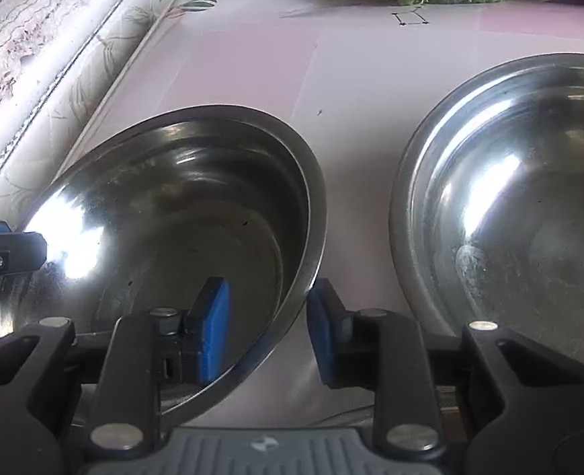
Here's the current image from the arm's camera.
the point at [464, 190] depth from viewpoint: 20.4 centimetres
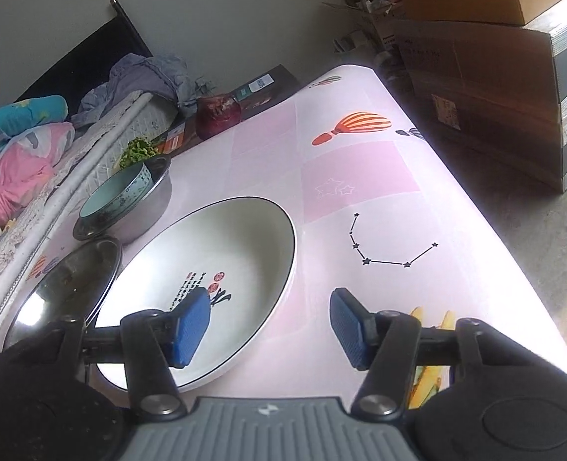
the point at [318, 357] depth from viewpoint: 20.7 centimetres
